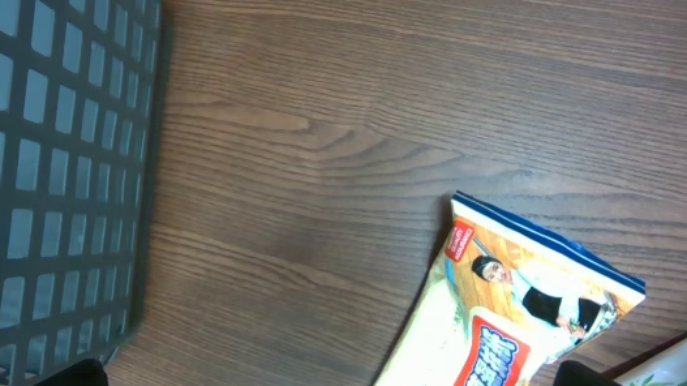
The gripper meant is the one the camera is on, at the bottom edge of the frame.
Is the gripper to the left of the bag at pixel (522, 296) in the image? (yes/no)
Yes.
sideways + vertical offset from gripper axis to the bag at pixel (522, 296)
Right: 134 millimetres; down: 89 millimetres.
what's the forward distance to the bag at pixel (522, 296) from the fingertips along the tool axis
165 millimetres.
